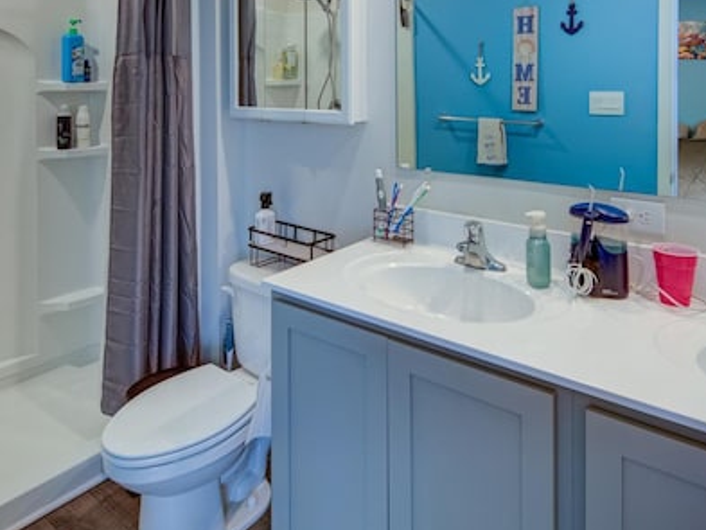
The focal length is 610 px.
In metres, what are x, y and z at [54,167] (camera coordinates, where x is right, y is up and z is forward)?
(-1.31, 0.43, 2.67)

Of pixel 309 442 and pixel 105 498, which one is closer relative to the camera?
pixel 309 442

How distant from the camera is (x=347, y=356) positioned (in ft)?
4.39

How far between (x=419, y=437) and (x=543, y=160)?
77 cm

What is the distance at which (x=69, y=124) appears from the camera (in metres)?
2.58

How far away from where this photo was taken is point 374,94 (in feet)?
5.99

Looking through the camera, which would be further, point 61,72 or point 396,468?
point 61,72

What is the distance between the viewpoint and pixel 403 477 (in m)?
1.27

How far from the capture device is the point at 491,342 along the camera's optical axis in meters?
1.14

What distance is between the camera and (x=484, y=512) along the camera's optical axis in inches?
45.4

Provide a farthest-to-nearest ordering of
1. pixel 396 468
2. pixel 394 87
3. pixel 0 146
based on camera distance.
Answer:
1. pixel 0 146
2. pixel 394 87
3. pixel 396 468

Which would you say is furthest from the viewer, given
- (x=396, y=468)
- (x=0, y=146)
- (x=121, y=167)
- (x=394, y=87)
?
(x=0, y=146)

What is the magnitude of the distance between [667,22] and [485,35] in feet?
1.49

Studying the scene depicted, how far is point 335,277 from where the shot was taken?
1.51m

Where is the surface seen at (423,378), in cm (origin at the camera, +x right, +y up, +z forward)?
(14, -22, 121)

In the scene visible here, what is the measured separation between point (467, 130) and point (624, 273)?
580 millimetres

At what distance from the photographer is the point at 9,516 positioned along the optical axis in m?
1.95

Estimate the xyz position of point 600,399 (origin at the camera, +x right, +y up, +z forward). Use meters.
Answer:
(0.40, -0.22, 0.99)

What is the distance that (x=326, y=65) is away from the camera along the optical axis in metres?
1.86

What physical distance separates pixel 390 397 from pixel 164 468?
2.37ft

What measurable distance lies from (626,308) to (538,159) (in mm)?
452

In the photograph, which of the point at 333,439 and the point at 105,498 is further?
the point at 105,498

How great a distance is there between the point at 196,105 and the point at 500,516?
1723 millimetres
